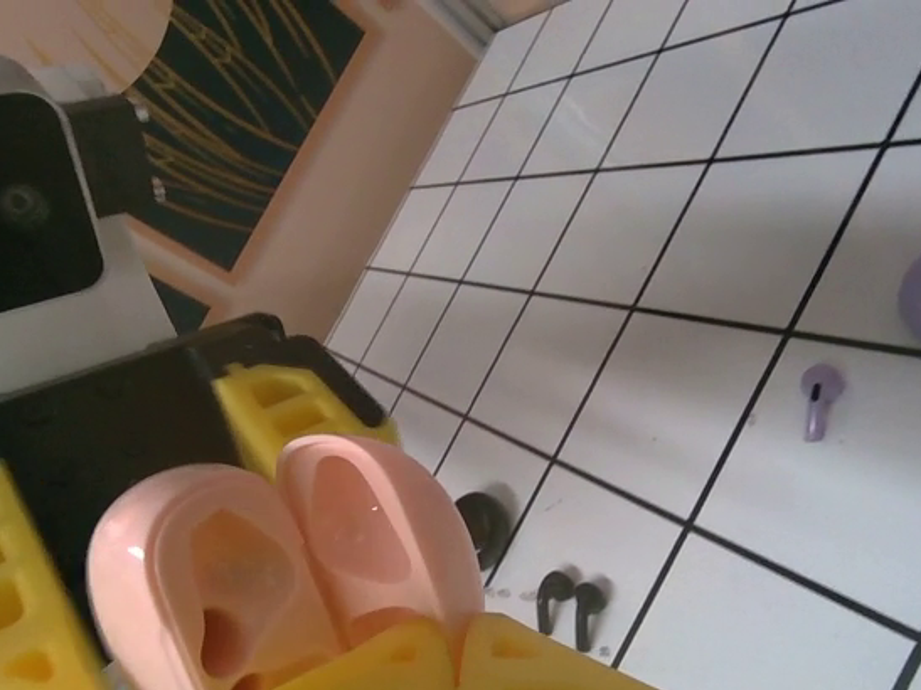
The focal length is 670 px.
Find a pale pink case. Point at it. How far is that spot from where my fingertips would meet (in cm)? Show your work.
Where the fingertips would meet: at (458, 656), depth ~ 9.3 cm
Pale pink case: at (233, 581), depth ~ 9.5 cm
Forward = object depth - fingertip depth = 9.5 - 9.3 = 0.2 cm
Right of the fingertips ~ -3.2 cm
Down from the fingertips ~ -1.0 cm
Total distance = sqrt(forward**2 + right**2 + down**2) = sqrt(0.2**2 + (-3.2)**2 + (-1.0)**2) = 3.4 cm
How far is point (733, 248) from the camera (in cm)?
35.1
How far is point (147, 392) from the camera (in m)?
0.145
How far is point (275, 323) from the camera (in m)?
0.173
